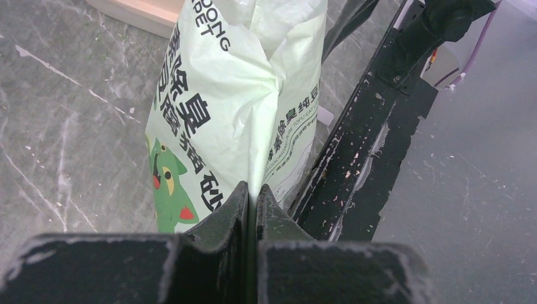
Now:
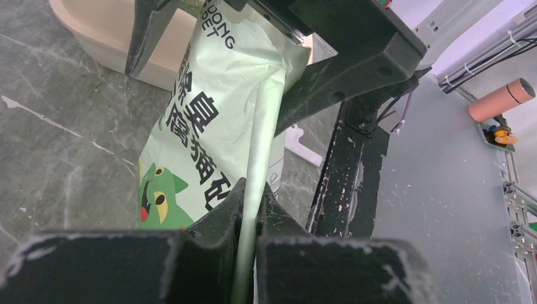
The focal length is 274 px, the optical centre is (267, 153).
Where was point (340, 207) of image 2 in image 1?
[348, 173]
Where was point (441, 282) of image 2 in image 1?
[470, 274]
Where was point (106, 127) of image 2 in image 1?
[102, 76]
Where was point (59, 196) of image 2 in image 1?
[57, 139]
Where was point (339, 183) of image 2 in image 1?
[353, 146]
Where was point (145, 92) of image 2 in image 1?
[143, 40]
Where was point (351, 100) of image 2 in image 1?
[390, 45]
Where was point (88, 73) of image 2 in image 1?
[91, 22]
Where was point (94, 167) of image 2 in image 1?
[89, 114]
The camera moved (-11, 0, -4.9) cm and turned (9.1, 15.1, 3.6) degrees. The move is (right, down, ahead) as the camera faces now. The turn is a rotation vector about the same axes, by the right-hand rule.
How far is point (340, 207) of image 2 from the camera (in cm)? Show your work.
In image 1: (348, 173)
Lens distortion: small
Corrected for the turn = (348, 173) rotated by (-9.1, -15.1, -3.6) degrees = (277, 213)
Disparity in x = 277 - 340 = -63 px
Pixels from centre = 277 - 267 = 10 px
Depth = (focal length * move right - pixels from centre * move ahead) / disparity = (274 * (-11) - 10 * (-4.9)) / (-63) = (-3014 - (-49)) / (-63) = -2965 / (-63) = 47.1 cm
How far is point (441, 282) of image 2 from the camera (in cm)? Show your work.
In image 1: (470, 274)
Lens distortion: small
Corrected for the turn = (470, 274) rotated by (-9.1, -15.1, -3.6) degrees = (392, 297)
Disparity in x = 392 - 441 = -49 px
Pixels from centre = 392 - 267 = 125 px
Depth = (focal length * move right - pixels from centre * move ahead) / disparity = (274 * (-11) - 125 * (-4.9)) / (-49) = (-3014 - (-612.5)) / (-49) = -2401.5 / (-49) = 49.0 cm
